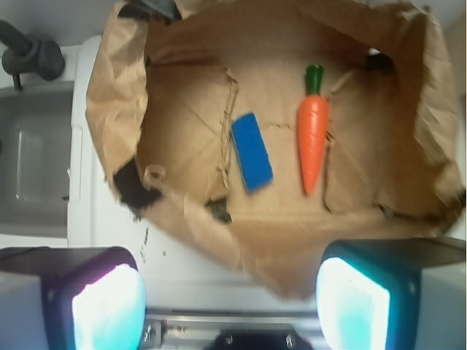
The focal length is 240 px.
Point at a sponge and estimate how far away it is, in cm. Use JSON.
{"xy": [252, 152], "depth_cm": 23.0}
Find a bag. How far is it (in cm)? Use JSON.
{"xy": [408, 87], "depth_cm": 18.8}
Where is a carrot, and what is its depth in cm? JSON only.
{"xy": [312, 142], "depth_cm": 23.3}
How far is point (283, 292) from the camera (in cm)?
11.6
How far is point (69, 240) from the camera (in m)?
0.248
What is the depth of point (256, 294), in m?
0.239
